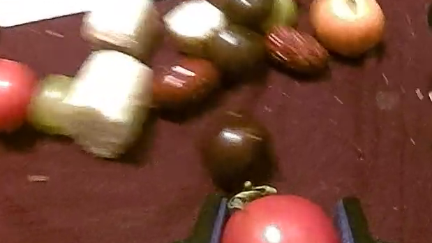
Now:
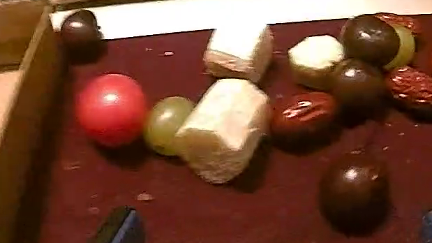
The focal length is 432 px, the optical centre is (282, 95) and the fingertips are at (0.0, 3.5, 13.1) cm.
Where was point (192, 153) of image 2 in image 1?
[79, 130]
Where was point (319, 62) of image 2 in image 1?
[200, 31]
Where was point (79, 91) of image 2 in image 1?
out of view
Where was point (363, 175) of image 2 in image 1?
[245, 138]
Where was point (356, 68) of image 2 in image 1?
[236, 34]
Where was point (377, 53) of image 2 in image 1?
[256, 17]
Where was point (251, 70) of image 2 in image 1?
[136, 45]
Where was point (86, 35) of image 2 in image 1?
out of view
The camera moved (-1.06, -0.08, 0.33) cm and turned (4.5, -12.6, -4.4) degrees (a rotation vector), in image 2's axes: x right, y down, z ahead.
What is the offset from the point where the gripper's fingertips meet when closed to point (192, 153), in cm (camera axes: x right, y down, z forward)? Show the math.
In image 1: (79, 130)
Lens distortion: too large to triangulate
Depth by eye ≈ 16.1 cm
Right of the camera = (x - centre x) × depth / focal length = (192 - 282) × 16.1 / 432 = -3.4 cm
Down from the camera = (y - centre y) × depth / focal length = (153 - 95) × 16.1 / 432 = 2.2 cm
Offset = (right, down, depth) - fingertips = (-3.4, 2.2, 16.1) - (0.0, 3.5, 13.1) = (-3.4, -1.3, 3.0) cm
Between the fingers? no
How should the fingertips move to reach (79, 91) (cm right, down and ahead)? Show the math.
In image 1: out of view, so can't triangulate
Depth by eye ≈ 20.5 cm
Right of the camera ≈ -10.5 cm
Down from the camera ≈ -0.2 cm
Offset = (right, down, depth) - fingertips = (-10.5, -0.2, 20.5) - (0.0, 3.5, 13.1) = (-10.5, -3.7, 7.4) cm
Between the fingers? no
